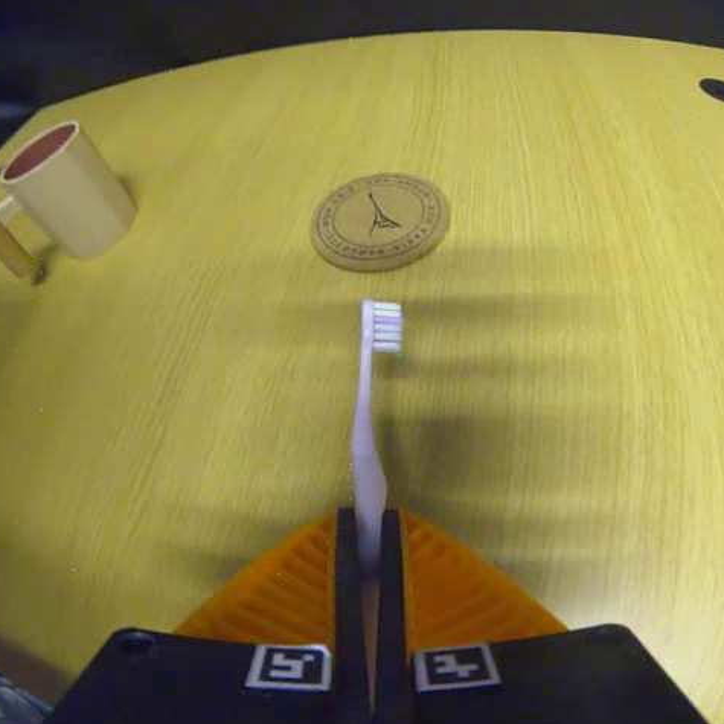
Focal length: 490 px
- How far is it from the cup at (67,189) over to the white toothbrush at (369,480)?
a. 46.2 cm
b. 15.3 cm
c. 31.9 cm
d. 22.1 cm
- c.
- Set the gripper width for the coaster: how wide is it?
a. 18.5 cm
b. 4.8 cm
c. 9.4 cm
d. 2.4 cm
- c.
- Looking at this photo, is the yellow wooden table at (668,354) or the coaster farther from where the picture was taken?
a. the yellow wooden table
b. the coaster
- b.
- What depth would a depth sensor at the camera report for the white toothbrush?
a. 3.6 cm
b. 14.8 cm
c. 9.2 cm
d. 5.7 cm
- b.
